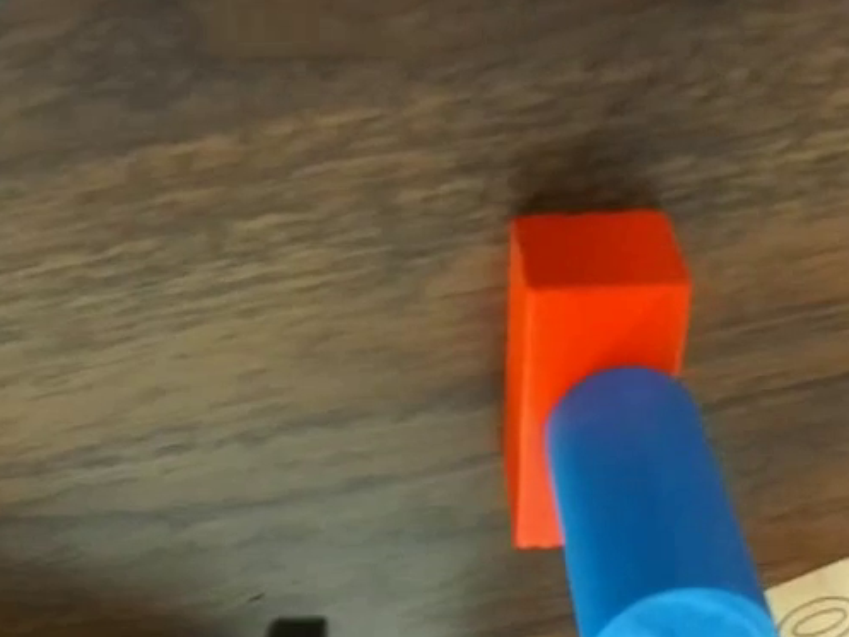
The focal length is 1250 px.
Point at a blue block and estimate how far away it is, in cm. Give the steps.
Position in the image: (660, 566)
Opposite edges: (567, 573), (734, 518)
Span in pixels = sqrt((734 - 567)**2 + (573 - 518)**2) = 176 px
True span ~ 2.7 cm
Depth = focal length * true span / span in pixels = 1250 * 2.7 / 176 = 19.2 cm
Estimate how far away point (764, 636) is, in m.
0.19
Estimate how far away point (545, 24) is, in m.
0.22
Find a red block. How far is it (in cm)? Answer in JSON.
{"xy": [600, 292], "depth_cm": 21.4}
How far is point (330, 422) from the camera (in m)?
0.27
